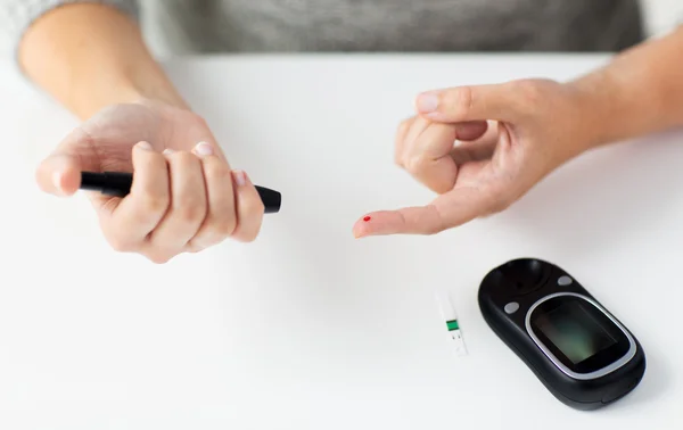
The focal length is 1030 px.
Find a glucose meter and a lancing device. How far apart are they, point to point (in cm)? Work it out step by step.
Glucose meter: pixel (561, 332), depth ≈ 54.6 cm
Lancing device: pixel (125, 183), depth ≈ 51.5 cm
Offset in the image plane ≈ 23.8 cm
Depth offset = 54.6 − 51.5 = 3.1 cm
Distance = √(offset in the image plane² + depth offset²) = √(23.8² + 3.1²) = 24.0 cm
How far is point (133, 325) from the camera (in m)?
0.57
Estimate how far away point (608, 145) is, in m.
0.68
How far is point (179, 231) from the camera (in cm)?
52.1
